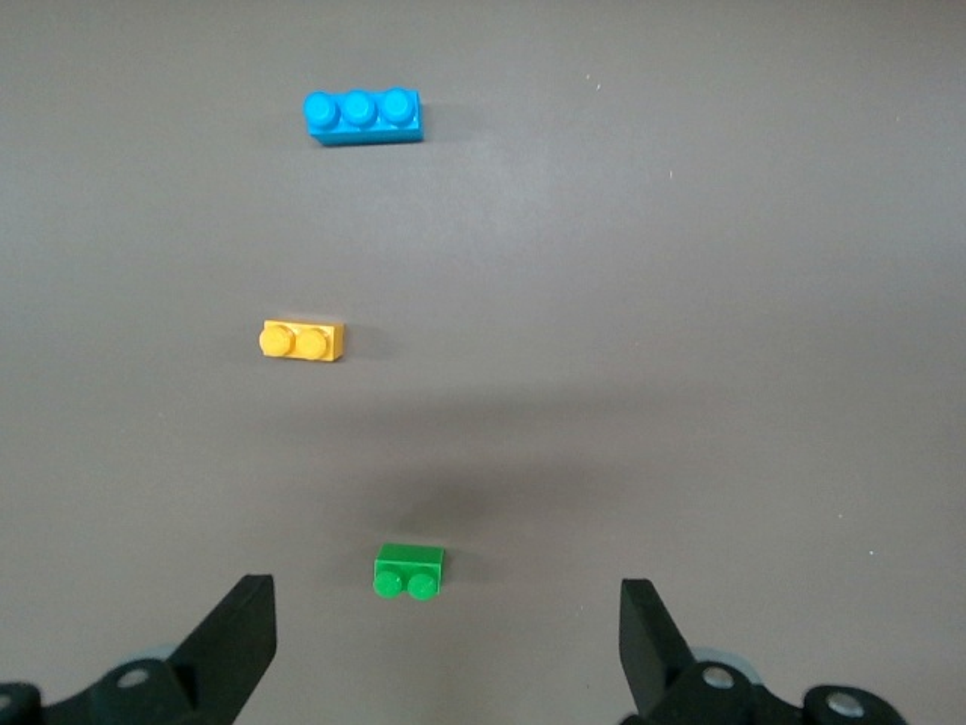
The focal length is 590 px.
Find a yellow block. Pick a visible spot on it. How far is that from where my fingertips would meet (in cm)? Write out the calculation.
Where the fingertips would meet: at (451, 590), depth ≈ 16.4 cm
Yellow block: at (299, 340), depth ≈ 51.1 cm
Ahead = object depth − fingertip depth = 51.1 − 16.4 = 34.7 cm
Right of the fingertips ≈ -15.4 cm
Down from the fingertips ≈ -8.7 cm
Distance = √(ahead² + right² + down²) = √(34.7² + (-15.4)² + (-8.7)²) = 38.9 cm
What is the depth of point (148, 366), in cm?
55.6
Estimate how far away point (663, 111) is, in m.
0.525
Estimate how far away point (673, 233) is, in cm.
54.1
